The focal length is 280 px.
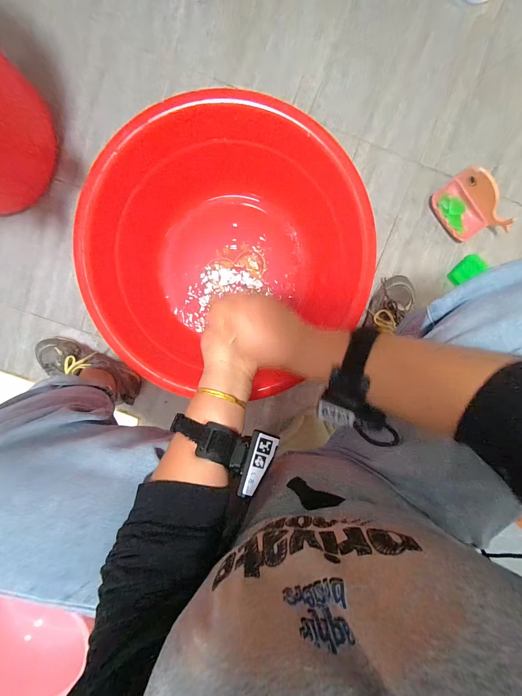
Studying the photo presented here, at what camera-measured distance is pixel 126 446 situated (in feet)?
0.992

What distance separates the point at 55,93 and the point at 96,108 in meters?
0.079

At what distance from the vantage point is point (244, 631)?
0.494 ft

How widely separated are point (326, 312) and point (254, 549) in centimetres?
43.0

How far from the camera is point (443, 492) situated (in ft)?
0.960

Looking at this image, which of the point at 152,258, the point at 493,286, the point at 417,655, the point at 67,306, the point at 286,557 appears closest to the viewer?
the point at 417,655

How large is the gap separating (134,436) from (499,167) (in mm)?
863

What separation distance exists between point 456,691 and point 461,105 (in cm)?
85.6

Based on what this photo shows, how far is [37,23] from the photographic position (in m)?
0.578

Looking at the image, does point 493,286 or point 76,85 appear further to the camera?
point 76,85

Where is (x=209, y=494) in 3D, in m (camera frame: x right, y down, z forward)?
(-0.053, 0.151, 0.291)

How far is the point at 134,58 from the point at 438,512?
0.941 metres

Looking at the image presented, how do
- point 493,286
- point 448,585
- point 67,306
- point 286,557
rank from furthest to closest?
1. point 67,306
2. point 493,286
3. point 286,557
4. point 448,585

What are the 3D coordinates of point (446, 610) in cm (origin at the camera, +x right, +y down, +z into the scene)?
(9.1, 12.8, 13.7)

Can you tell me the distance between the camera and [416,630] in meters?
0.134

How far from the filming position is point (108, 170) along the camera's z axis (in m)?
0.432

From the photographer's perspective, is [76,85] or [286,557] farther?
[76,85]

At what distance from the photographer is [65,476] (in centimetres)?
25.2

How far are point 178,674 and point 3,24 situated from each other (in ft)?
3.445

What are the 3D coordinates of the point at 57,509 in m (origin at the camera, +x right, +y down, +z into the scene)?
(-0.174, 0.138, 0.240)

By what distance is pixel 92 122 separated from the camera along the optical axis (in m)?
0.575

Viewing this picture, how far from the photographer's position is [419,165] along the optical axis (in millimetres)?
593

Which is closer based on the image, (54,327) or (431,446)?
(431,446)
